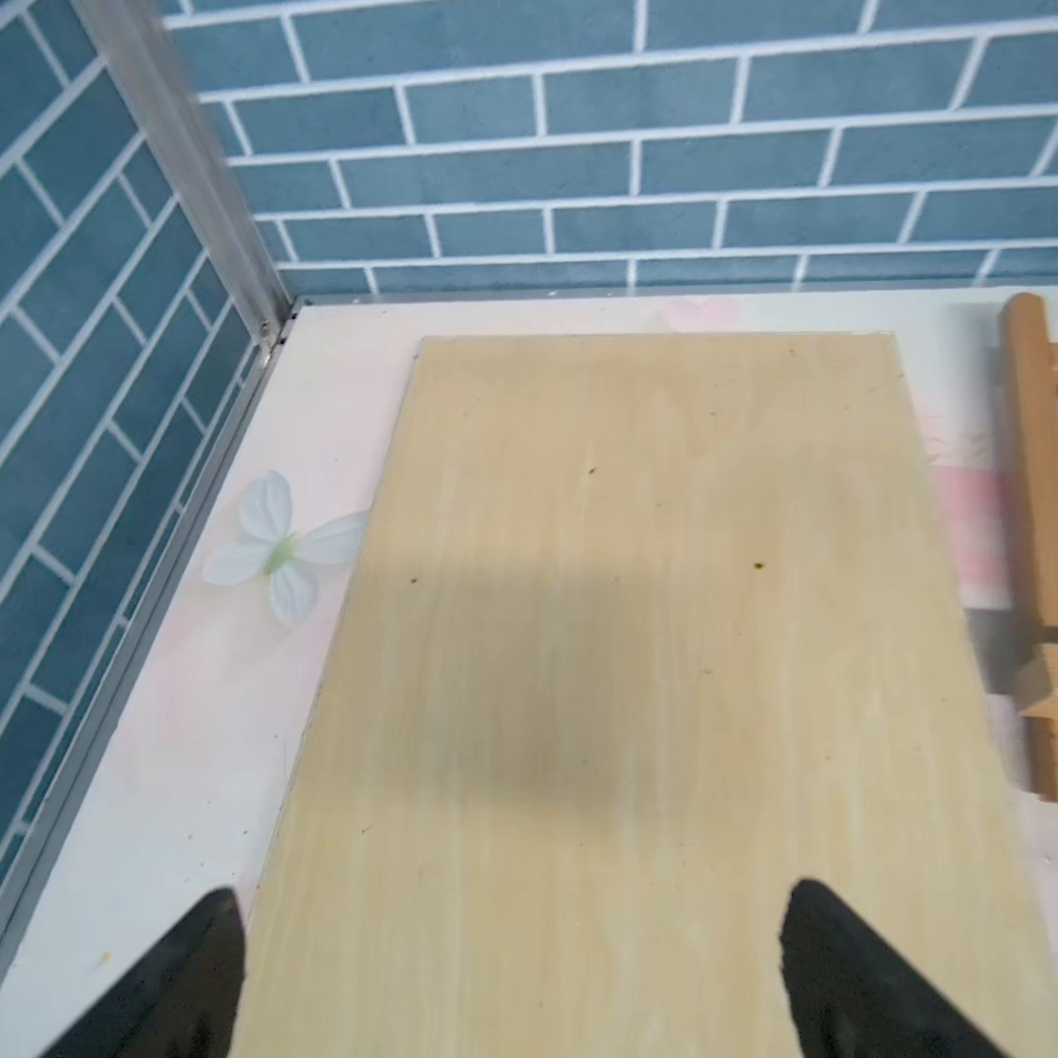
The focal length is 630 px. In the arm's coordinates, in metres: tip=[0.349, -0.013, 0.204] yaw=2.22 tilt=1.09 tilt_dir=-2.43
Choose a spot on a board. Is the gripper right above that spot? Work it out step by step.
Board: pixel (607, 564)
Going straight down, the gripper lands at: (568, 965)
Error right in the picture ≈ 0.030 m
Error up in the picture ≈ 0.167 m
Picture right, in the arm's axes = (cos(yaw), sin(yaw)) = (cos(2.22), sin(2.22)) = (-0.605, 0.797)
Picture up, in the arm's axes = (-sin(yaw), cos(yaw)) = (-0.797, -0.605)
Move = error right × picture right + error up × picture up = 0.030 × (-0.605, 0.797) + 0.167 × (-0.797, -0.605) = (-0.151, -0.077) m
Goal = tip + move = (0.349, -0.013) + (-0.151, -0.077) = (0.198, -0.090) m
Length of the move = √((-0.151)² + (-0.077)²) = 0.169 m
Lined up (within 0.02 m)? 0.169 ≥ 0.02, so no
